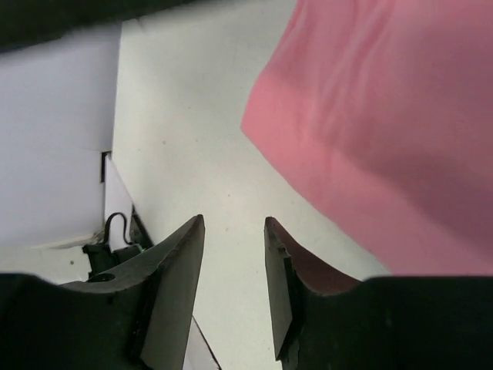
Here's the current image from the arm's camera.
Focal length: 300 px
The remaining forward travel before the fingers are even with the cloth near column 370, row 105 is 8.9 cm.
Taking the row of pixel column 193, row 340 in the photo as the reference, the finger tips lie above it.
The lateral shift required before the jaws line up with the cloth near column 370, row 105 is 8.8 cm right.
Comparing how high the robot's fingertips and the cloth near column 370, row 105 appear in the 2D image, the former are lower.
